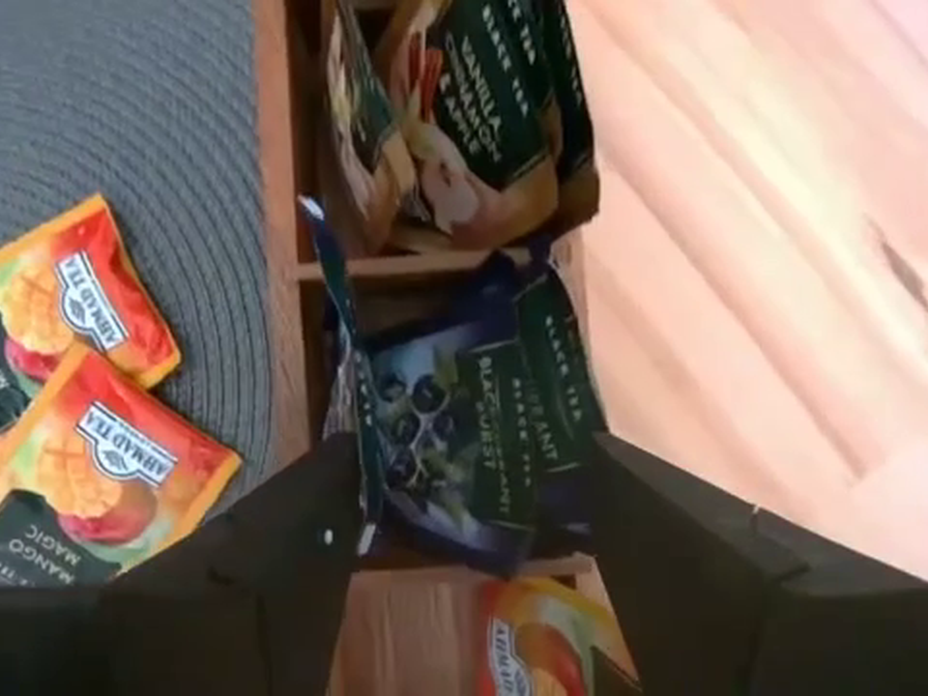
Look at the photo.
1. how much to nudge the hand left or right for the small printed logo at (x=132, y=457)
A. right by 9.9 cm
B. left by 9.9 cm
B.
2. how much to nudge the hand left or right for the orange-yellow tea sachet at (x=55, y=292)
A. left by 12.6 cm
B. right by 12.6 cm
A.
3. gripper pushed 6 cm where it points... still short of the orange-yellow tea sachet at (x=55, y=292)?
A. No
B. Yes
B.
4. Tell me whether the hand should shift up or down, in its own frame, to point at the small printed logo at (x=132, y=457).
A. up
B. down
B.
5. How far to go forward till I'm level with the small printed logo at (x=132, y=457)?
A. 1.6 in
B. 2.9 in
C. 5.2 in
B.
